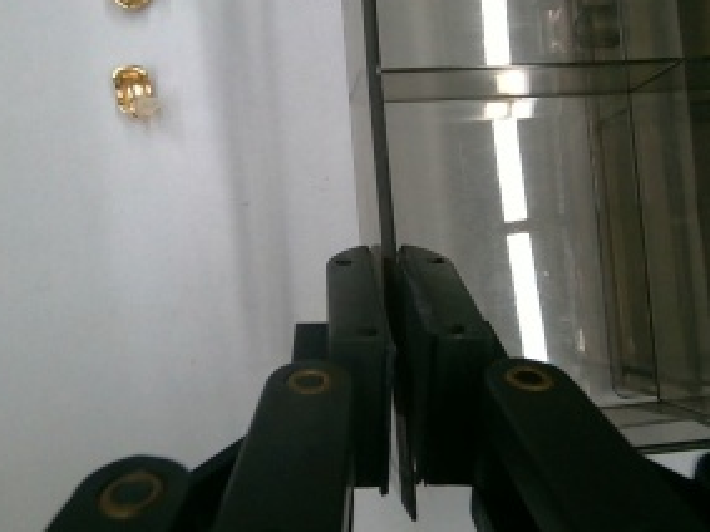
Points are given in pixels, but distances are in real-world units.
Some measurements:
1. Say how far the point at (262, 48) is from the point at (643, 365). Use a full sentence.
The real-world distance between the point at (262, 48) and the point at (643, 365) is approximately 14.7 centimeters.
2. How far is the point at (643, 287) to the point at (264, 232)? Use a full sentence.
Going straight from the point at (643, 287) to the point at (264, 232) covers 11.4 centimeters.
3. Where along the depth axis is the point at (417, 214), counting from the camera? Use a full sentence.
The range from the camera to the point at (417, 214) is 16.1 centimeters.
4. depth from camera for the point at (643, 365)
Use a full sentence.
The point at (643, 365) has a depth from the camera of 16.6 centimeters.
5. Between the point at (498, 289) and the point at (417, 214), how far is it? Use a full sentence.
The point at (417, 214) and the point at (498, 289) sit about 3.3 centimeters from each other.
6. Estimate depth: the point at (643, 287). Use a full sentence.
Seen from the camera, the point at (643, 287) lies at a depth of 16.5 centimeters.
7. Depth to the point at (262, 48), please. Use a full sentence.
The picture puts the point at (262, 48) at a depth of 15.7 centimeters.
